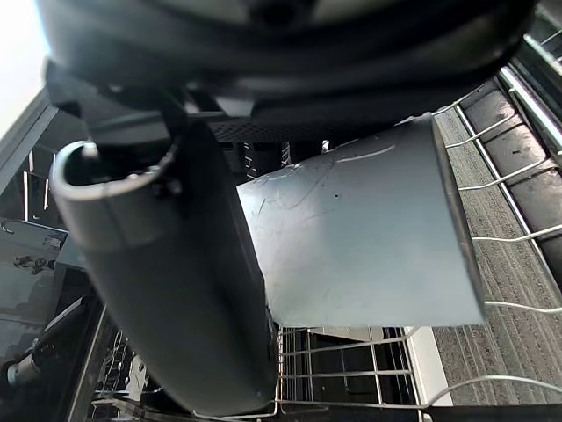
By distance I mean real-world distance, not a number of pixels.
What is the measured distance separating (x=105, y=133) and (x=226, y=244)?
0.101 ft

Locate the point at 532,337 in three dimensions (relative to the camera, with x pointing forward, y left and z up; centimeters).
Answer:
(46.7, -44.1, -21.4)

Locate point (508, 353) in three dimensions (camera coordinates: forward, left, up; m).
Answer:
(0.485, -0.412, -0.252)

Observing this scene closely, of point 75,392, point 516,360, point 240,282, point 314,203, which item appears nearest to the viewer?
point 240,282

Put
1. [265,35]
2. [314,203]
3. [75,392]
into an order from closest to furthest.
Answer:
[265,35], [314,203], [75,392]

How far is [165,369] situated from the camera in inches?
2.39

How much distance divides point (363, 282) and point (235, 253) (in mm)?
41

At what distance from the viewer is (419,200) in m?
0.07

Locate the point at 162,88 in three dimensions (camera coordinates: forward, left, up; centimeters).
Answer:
(4.6, 2.2, 2.3)

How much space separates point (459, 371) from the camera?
533mm

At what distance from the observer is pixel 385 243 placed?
7.5 centimetres

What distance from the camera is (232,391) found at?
0.07m

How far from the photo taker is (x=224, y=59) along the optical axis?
0.142ft

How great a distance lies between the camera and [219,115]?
5.6 cm

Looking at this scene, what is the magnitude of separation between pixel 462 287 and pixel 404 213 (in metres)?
0.02

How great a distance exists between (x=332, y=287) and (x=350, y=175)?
0.04 m

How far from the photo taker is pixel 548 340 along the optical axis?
1.473ft

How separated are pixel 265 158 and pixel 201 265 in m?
0.06

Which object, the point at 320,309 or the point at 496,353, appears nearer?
the point at 320,309

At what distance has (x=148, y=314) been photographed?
5.3cm

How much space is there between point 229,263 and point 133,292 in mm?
19

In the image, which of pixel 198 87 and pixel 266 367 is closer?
pixel 198 87

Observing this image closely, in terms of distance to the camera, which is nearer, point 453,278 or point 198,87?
point 198,87
